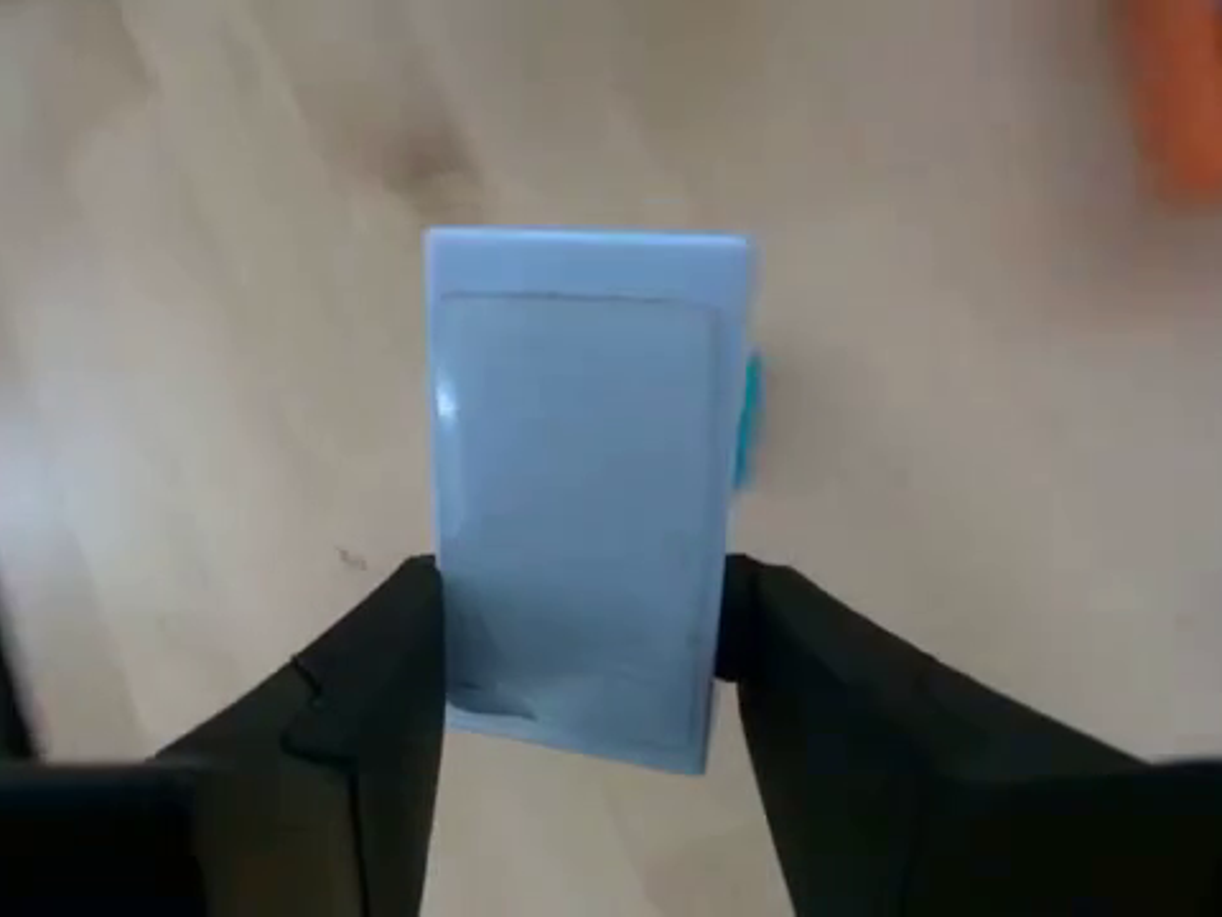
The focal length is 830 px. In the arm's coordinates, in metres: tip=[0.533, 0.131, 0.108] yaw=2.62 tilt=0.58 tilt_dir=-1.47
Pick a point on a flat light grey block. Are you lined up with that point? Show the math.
Flat light grey block: at (584, 510)
Going straight down, the gripper lands at: (597, 592)
Offset right in the picture ≈ 0.003 m
Offset up in the picture ≈ 0.010 m
Picture right, in the arm's axes = (cos(yaw), sin(yaw)) = (cos(2.62), sin(2.62)) = (-0.867, 0.498)
Picture up, in the arm's axes = (-sin(yaw), cos(yaw)) = (-0.498, -0.867)
Move = offset right · picture right + offset up · picture up = 0.003 · (-0.867, 0.498) + 0.010 · (-0.498, -0.867) = (-0.008, -0.007) m
Target = tip + move = (0.533, 0.131) + (-0.008, -0.007) = (0.525, 0.124) m
Length of the move = √((-0.008)² + (-0.007)²) = 0.011 m
Lined up (within 0.02 m)? 0.011 < 0.02, so yes
